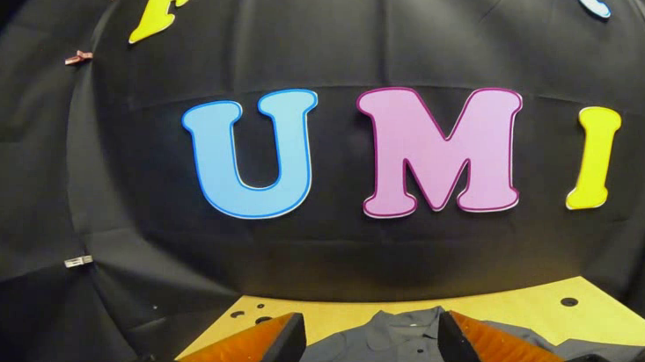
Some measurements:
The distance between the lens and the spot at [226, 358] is 9 centimetres.
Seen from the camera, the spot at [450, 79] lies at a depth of 52 centimetres.
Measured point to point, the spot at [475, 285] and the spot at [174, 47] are 108 centimetres apart.
